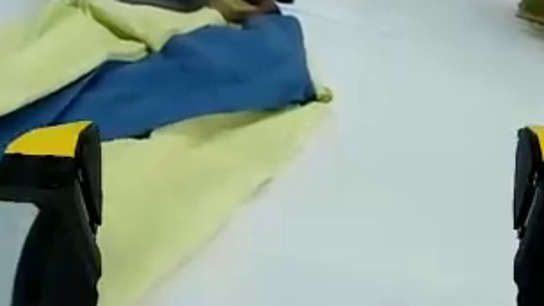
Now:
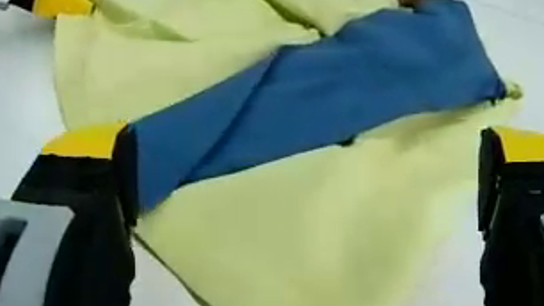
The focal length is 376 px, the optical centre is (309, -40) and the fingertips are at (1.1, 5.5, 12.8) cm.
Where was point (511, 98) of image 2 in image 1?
[320, 102]
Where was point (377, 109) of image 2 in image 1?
[177, 110]
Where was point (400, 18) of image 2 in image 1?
[224, 33]
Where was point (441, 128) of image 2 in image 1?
[239, 128]
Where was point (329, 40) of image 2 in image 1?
[155, 55]
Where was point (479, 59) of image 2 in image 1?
[295, 67]
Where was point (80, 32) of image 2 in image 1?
out of view
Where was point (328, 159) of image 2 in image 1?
[121, 149]
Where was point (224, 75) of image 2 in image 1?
[55, 87]
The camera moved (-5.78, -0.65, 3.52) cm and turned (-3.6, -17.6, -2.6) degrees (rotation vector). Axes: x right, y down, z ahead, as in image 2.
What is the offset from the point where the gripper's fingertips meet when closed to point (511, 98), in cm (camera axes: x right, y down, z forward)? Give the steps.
In image 1: (320, 102)
Lens distortion: too large to triangulate
Estimated depth ~ 23.3 cm
Right of the camera ~ 14.7 cm
Down from the camera ~ 10.1 cm
From the fingertips = (right, down, depth) - fingertips = (14.7, 10.1, 23.3) - (1.1, 5.5, 12.8) = (13.6, 4.6, 10.5) cm
Between the fingers? no
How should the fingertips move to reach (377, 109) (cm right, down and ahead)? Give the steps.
In image 1: (177, 110)
Lens distortion: too large to triangulate
Estimated depth ~ 20.1 cm
Right of the camera ~ 3.9 cm
Down from the camera ~ 8.5 cm
From the fingertips = (right, down, depth) - fingertips = (3.9, 8.5, 20.1) - (1.1, 5.5, 12.8) = (2.8, 3.0, 7.3) cm
Between the fingers? no
